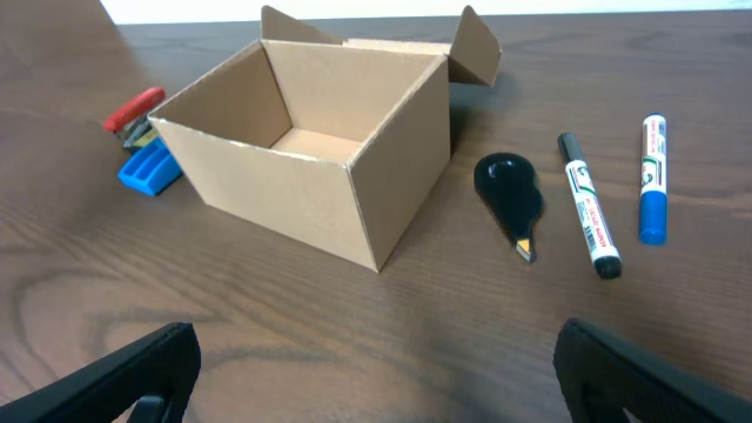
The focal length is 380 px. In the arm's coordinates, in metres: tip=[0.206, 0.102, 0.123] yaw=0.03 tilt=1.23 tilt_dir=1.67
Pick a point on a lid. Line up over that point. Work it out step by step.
Lid: pixel (474, 53)
Where the gripper would land: below the picture
Offset right in the picture: about 0.072 m
Offset up in the picture: about 0.258 m
Picture right, in the arm's axes = (cos(yaw), sin(yaw)) = (cos(0.03), sin(0.03)) = (1.000, 0.030)
Picture up, in the arm's axes = (-sin(yaw), cos(yaw)) = (-0.030, 1.000)
Move = offset right * picture right + offset up * picture up = 0.072 * (1.000, 0.030) + 0.258 * (-0.030, 1.000) = (0.064, 0.260) m
Goal = tip + move = (0.206, 0.102) + (0.064, 0.260) = (0.270, 0.362) m
Distance to move = sqrt(0.064^2 + 0.260^2) = 0.268 m
Lined up to begin with (within 0.02 m)? 0.268 >= 0.02, so no
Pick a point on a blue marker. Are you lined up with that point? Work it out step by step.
Blue marker: pixel (653, 200)
Where the gripper would land: below the picture
Offset right in the picture: about 0.172 m
Offset up in the picture: about 0.147 m
Picture right, in the arm's axes = (cos(yaw), sin(yaw)) = (cos(0.03), sin(0.03)) = (1.000, 0.030)
Picture up, in the arm's axes = (-sin(yaw), cos(yaw)) = (-0.030, 1.000)
Move = offset right * picture right + offset up * picture up = 0.172 * (1.000, 0.030) + 0.147 * (-0.030, 1.000) = (0.168, 0.152) m
Goal = tip + move = (0.206, 0.102) + (0.168, 0.152) = (0.374, 0.254) m
Distance to move = sqrt(0.168^2 + 0.152^2) = 0.227 m
Lined up (within 0.02 m)? 0.227 >= 0.02, so no
